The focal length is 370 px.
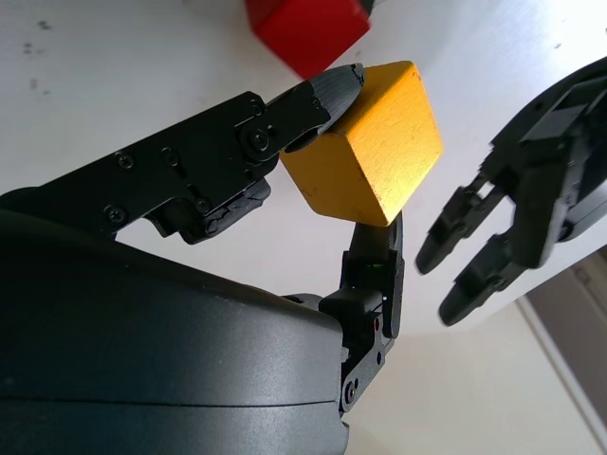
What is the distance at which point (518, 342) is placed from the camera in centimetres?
91.7

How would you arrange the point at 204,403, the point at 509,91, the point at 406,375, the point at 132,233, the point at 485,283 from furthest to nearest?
the point at 406,375 > the point at 132,233 > the point at 509,91 > the point at 485,283 > the point at 204,403

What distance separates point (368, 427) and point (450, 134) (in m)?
0.605

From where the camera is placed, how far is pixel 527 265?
7.98 inches

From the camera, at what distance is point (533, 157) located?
0.684 ft

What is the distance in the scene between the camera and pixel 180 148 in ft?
0.270

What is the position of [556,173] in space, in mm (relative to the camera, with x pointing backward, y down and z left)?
(-197, -29, -131)

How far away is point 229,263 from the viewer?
0.463 m

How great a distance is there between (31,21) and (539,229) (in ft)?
1.008

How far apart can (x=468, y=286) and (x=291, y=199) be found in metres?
0.192

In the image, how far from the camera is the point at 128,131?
283 mm

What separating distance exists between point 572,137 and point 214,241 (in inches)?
13.43

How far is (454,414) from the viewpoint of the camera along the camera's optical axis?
78.1cm

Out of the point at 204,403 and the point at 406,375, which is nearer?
the point at 204,403

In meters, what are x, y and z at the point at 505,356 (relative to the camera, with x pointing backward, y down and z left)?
(-0.884, 0.307, -0.463)

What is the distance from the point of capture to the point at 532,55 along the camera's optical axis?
0.292 meters

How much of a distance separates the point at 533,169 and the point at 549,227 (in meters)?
0.036

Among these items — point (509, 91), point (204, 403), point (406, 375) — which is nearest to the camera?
point (204, 403)

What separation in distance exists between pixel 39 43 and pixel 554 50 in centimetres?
36.4

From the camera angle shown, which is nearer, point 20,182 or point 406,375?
point 20,182

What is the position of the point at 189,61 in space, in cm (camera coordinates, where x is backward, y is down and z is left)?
(-24.7, -11.2, 8.1)

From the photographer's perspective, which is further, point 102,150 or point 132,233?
point 132,233

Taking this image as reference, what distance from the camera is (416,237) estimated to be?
475 mm
